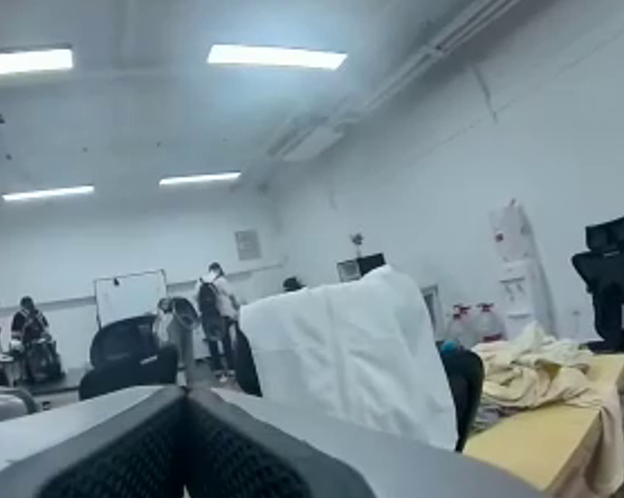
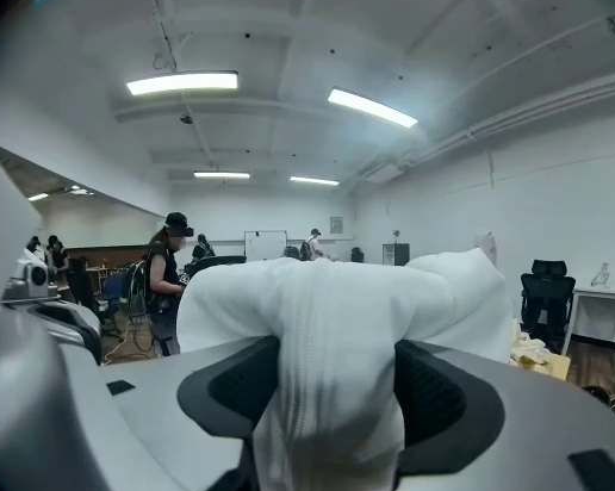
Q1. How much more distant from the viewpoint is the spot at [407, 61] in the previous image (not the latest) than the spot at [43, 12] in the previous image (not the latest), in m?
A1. about 1.42 m

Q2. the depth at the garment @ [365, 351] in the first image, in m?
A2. about 0.50 m

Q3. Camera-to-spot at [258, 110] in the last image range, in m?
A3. about 2.89 m

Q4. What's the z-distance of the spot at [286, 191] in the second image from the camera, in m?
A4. about 5.57 m

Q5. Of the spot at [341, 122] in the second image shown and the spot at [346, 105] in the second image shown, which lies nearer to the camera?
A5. the spot at [346, 105] in the second image shown

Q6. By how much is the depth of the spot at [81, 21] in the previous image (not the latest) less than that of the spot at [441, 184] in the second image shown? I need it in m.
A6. 0.69 m

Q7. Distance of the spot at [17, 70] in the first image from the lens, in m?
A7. about 1.56 m

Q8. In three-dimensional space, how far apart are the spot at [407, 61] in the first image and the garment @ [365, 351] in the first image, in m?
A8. about 3.61 m

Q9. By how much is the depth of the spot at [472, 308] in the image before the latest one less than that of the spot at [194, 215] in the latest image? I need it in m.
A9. 1.47 m

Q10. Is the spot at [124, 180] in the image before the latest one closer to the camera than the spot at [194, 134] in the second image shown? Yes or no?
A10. no

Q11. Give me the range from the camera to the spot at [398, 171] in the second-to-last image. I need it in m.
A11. about 4.44 m

